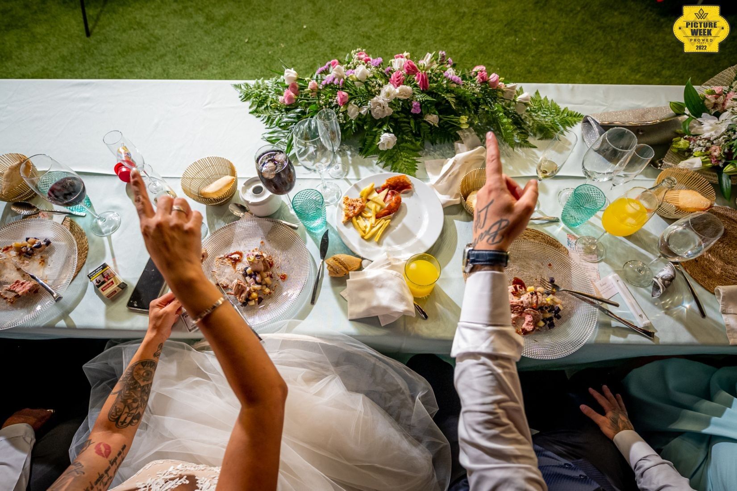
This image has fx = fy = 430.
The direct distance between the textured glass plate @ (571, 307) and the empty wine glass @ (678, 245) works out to 29.3 cm.
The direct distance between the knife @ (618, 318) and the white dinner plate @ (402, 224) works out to 53.4 cm.
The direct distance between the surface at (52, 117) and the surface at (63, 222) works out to 46.6 cm.
